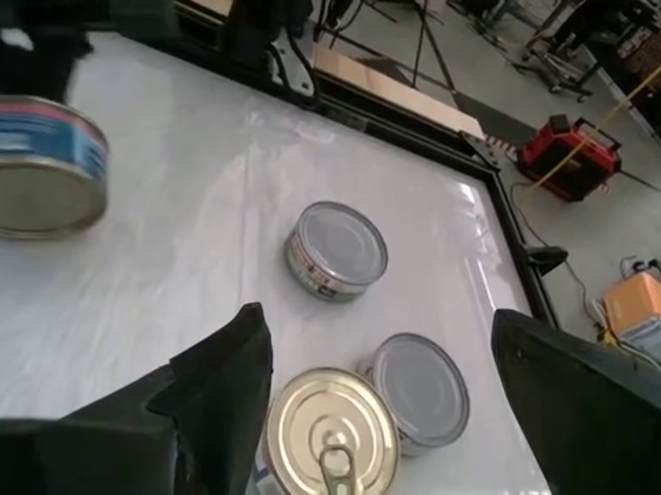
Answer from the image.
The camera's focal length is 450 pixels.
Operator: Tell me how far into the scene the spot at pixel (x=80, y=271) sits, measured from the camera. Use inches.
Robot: The depth of the spot at pixel (x=80, y=271) is 11.6 in.
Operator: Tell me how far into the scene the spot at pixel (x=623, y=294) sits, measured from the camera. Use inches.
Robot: The depth of the spot at pixel (x=623, y=294) is 86.2 in.
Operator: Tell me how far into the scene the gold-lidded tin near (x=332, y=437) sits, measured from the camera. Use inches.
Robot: The depth of the gold-lidded tin near (x=332, y=437) is 10.1 in.
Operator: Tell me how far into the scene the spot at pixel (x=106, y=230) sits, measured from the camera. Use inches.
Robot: The depth of the spot at pixel (x=106, y=230) is 12.6 in.
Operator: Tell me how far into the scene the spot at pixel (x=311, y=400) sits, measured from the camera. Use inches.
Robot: The depth of the spot at pixel (x=311, y=400) is 10.5 in.
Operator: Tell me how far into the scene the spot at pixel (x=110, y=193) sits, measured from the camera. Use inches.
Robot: The depth of the spot at pixel (x=110, y=193) is 13.4 in.
